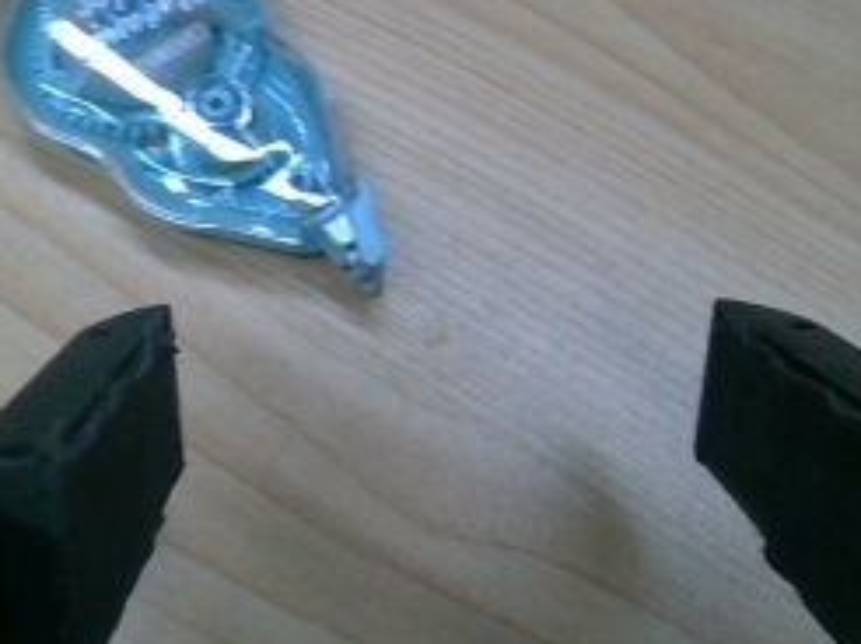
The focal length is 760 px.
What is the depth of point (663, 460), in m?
0.123
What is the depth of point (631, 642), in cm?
11.3
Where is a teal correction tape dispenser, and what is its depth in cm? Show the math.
Pixel: (152, 75)
Edge pixels: (141, 209), (271, 35)
Size in the image = sqrt((271 - 141)^2 + (209 - 35)^2) = 217 px
Actual size: about 4.0 cm
Depth = focal length * actual size / size in the image = 760 * 4.0 / 217 = 14.0 cm
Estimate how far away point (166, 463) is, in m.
0.085
